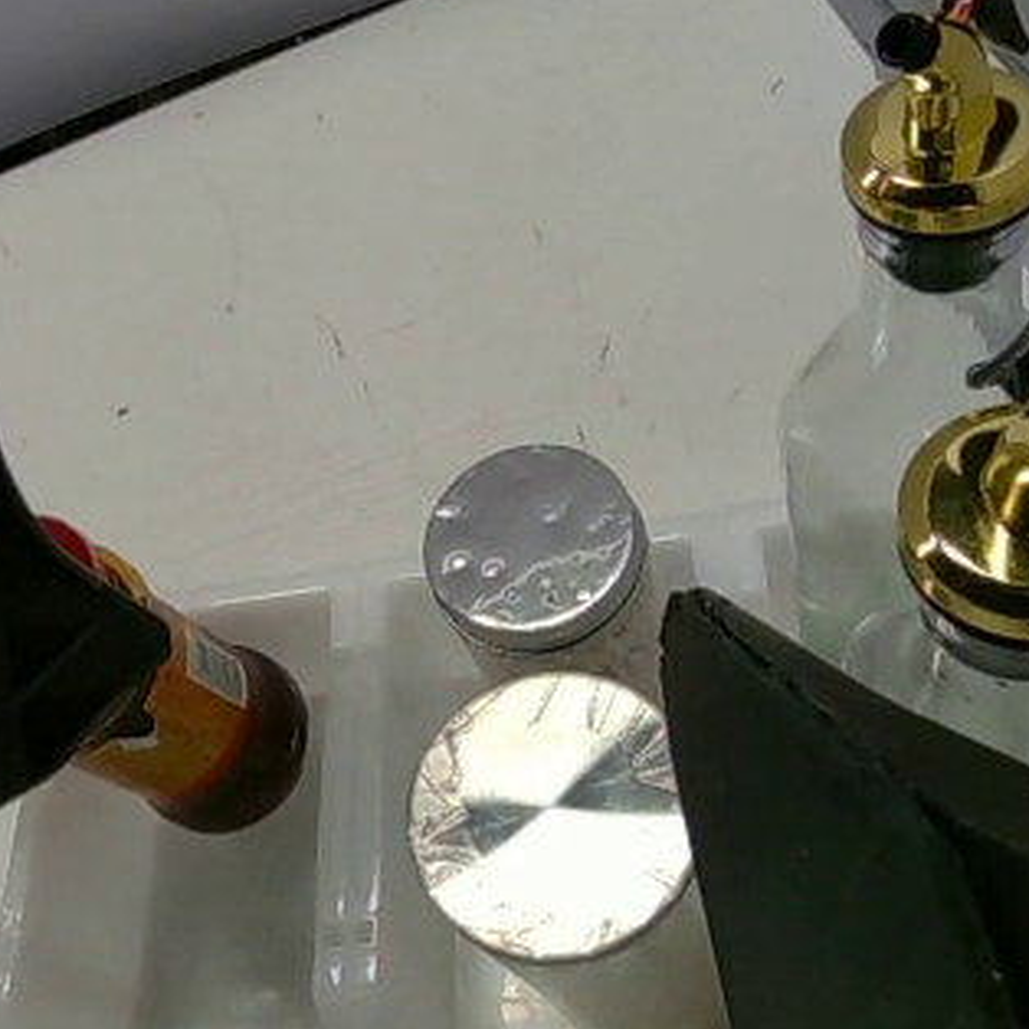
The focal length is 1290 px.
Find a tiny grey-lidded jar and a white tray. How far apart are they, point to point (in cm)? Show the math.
Tiny grey-lidded jar: pixel (539, 545), depth ≈ 33.2 cm
White tray: pixel (253, 997), depth ≈ 44.8 cm
Offset across the image ≈ 18.5 cm
Depth offset = 44.8 - 33.2 = 11.6 cm
Total distance = √(offset across the image² + depth offset²) = √(18.5² + 11.6²) = 21.8 cm
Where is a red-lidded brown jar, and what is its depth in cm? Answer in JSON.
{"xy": [211, 742], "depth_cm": 41.0}
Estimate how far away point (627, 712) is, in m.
0.298
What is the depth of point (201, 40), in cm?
75.3
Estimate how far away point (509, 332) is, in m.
0.570
